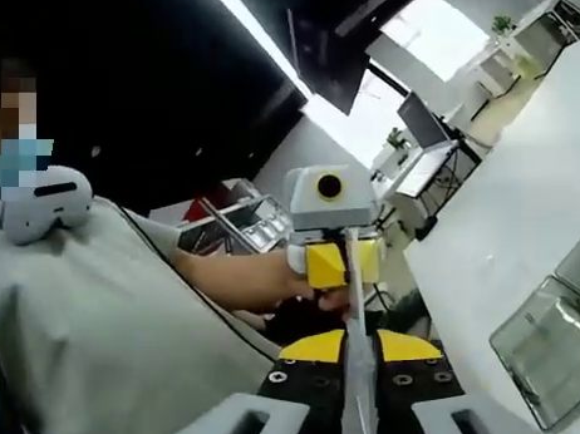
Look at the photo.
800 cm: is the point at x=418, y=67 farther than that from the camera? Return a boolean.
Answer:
false
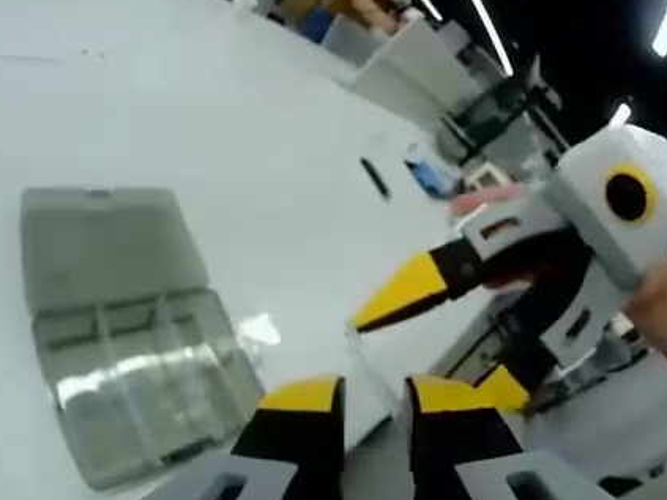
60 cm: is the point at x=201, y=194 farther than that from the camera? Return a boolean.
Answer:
false
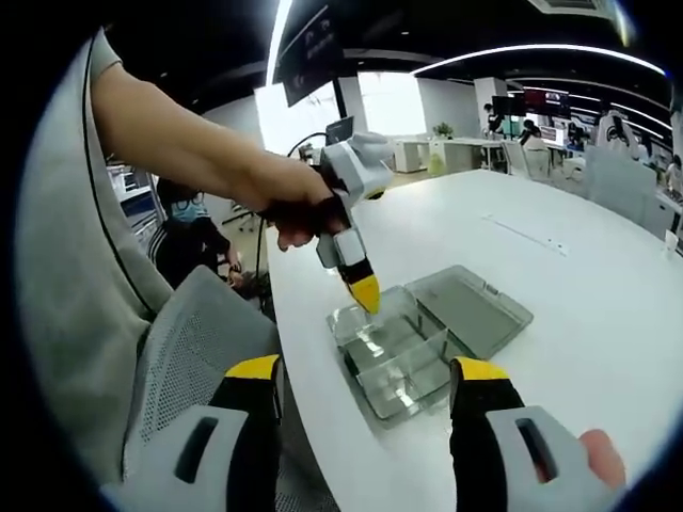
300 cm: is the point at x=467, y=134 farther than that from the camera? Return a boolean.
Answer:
true
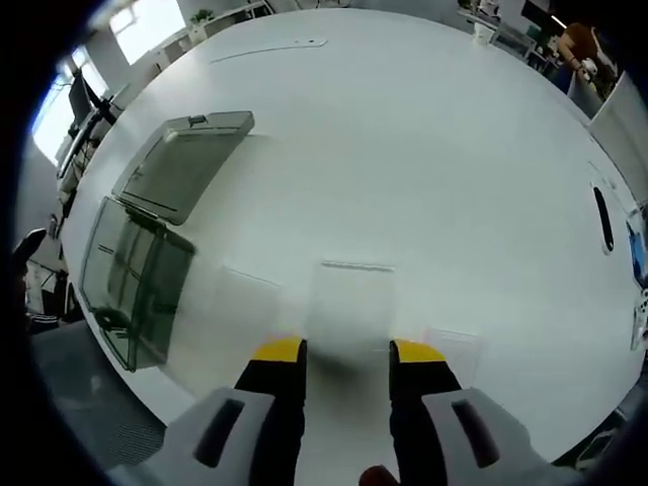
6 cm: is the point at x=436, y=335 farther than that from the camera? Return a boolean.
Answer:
true
